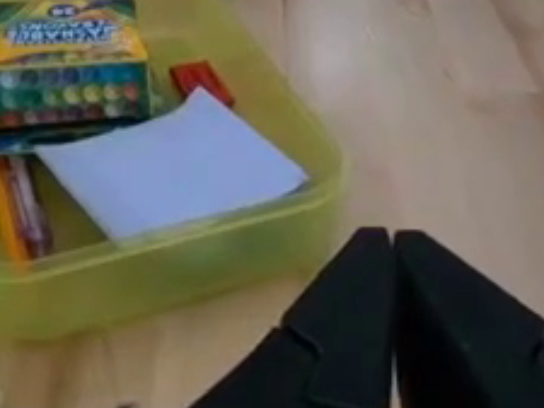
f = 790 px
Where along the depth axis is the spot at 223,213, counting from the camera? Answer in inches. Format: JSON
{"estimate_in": 10.5}

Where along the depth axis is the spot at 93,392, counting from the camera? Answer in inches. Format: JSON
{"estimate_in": 9.9}

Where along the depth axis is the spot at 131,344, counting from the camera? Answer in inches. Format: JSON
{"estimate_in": 10.5}

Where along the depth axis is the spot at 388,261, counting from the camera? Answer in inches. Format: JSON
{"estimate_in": 3.7}

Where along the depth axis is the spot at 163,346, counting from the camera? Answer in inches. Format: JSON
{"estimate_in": 10.4}

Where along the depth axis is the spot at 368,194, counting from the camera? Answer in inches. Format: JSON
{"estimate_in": 13.1}

